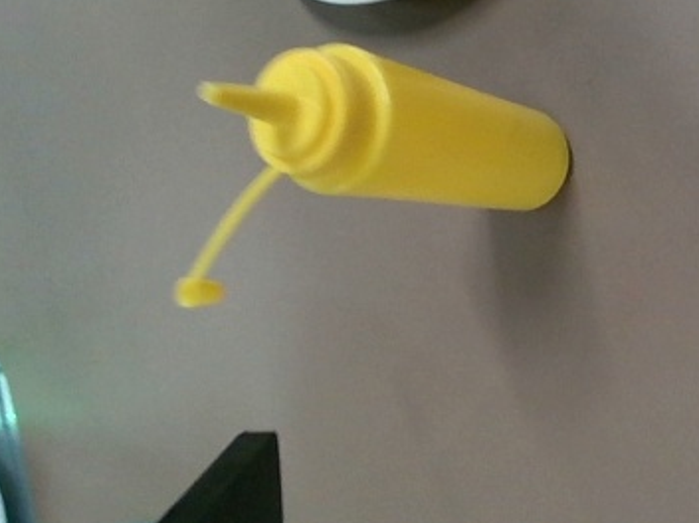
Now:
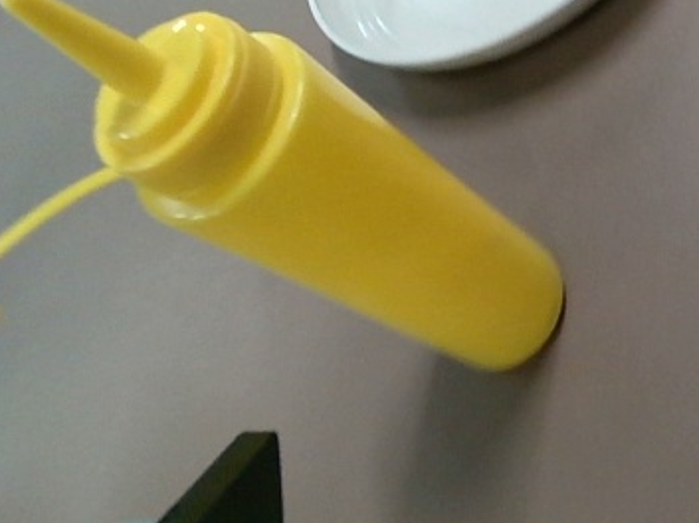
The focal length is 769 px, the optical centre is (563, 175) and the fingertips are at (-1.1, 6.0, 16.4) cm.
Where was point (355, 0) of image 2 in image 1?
out of view
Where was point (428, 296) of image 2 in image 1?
[487, 177]
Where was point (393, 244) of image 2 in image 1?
[461, 154]
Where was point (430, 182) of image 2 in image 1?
[469, 104]
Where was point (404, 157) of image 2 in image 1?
[450, 94]
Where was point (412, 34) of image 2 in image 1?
out of view
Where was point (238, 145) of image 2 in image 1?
[361, 133]
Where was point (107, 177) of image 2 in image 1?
[272, 174]
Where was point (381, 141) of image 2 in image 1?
[436, 92]
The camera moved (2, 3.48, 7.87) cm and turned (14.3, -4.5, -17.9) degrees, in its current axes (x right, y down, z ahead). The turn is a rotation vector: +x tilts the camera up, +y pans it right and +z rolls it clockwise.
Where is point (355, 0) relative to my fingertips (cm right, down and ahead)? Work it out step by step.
In image 1: out of view, so can't triangulate
Depth by eye ≈ 36.6 cm
Right of the camera = (x - centre x) × depth / focal length = (355 - 563) × 36.6 / 769 = -9.9 cm
Down from the camera = (y - centre y) × depth / focal length = (0 - 175) × 36.6 / 769 = -8.3 cm
From the fingertips = (right, down, depth) - fingertips = (-9.9, -8.3, 36.6) - (-1.1, 6.0, 16.4) = (-8.8, -14.3, 20.2) cm
If I closed now, would that point be between the fingertips? no
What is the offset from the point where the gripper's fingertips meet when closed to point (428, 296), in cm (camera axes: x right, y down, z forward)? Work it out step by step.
In image 1: (487, 177)
Lens distortion: small
With the camera's turn undone = (487, 177) rotated by (-14.3, 4.5, 17.9) degrees = (518, 355)
Shift in x = 518 - 428 = 90 px
Pixels from centre = 518 - 563 = -45 px
Depth = (focal length × move right - pixels from centre × move ahead) / shift = (769 × 2 - (-45) × 7.87) / 90 = (1538 - (-354.15)) / 90 = 1892.15 / 90 = 21.0 cm
Right of the camera = (x - centre x) × depth / focal length = (428 - 563) × 21.0 / 769 = -3.7 cm
Down from the camera = (y - centre y) × depth / focal length = (296 - 175) × 21.0 / 769 = 3.3 cm
From the fingertips = (right, down, depth) - fingertips = (-3.7, 3.3, 21.0) - (-1.1, 6.0, 16.4) = (-2.6, -2.7, 4.6) cm
If I closed now, would that point be between the fingertips? no
